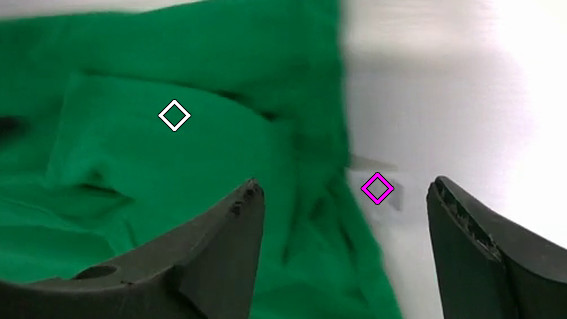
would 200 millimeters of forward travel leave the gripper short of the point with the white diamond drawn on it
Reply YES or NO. NO
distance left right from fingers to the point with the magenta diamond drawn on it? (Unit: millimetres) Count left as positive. -19
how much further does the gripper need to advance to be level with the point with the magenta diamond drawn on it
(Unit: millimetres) 55
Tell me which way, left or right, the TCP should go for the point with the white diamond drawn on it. left
